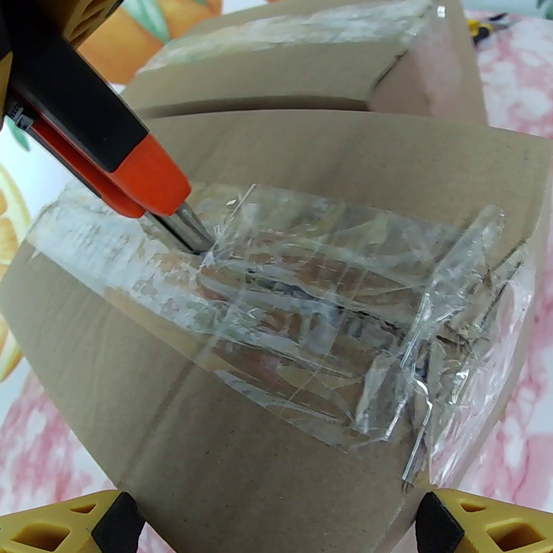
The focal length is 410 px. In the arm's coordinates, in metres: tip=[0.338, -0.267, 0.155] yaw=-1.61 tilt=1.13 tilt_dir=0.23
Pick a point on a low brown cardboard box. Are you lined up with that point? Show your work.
Low brown cardboard box: at (261, 437)
Going straight down, the gripper lands at: (253, 501)
Offset right in the image ≈ 0.010 m
Offset up in the image ≈ 0.011 m
Image right, in the arm's axes = (cos(yaw), sin(yaw)) = (cos(-1.61), sin(-1.61)) = (-0.039, -0.999)
Image up, in the arm's axes = (-sin(yaw), cos(yaw)) = (0.999, -0.039)
Move = offset right · image right + offset up · image up = 0.010 · (-0.039, -0.999) + 0.011 · (0.999, -0.039) = (0.011, -0.010) m
Target = tip + move = (0.338, -0.267) + (0.011, -0.010) = (0.349, -0.277) m
Length of the move = √(0.011² + (-0.010)²) = 0.015 m
Lined up (within 0.02 m)? 0.015 < 0.02, so yes
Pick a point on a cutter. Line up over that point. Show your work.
Cutter: at (139, 175)
Going straight down, the gripper lands at: (253, 501)
Offset right in the image ≈ 0.002 m
Offset up in the image ≈ 0.059 m
Image right, in the arm's axes = (cos(yaw), sin(yaw)) = (cos(-1.61), sin(-1.61)) = (-0.039, -0.999)
Image up, in the arm's axes = (-sin(yaw), cos(yaw)) = (0.999, -0.039)
Move = offset right · image right + offset up · image up = 0.002 · (-0.039, -0.999) + 0.059 · (0.999, -0.039) = (0.059, -0.004) m
Target = tip + move = (0.338, -0.267) + (0.059, -0.004) = (0.397, -0.271) m
Length of the move = √(0.059² + (-0.004)²) = 0.059 m
Already lined up (within 0.02 m)? 0.059 ≥ 0.02, so no
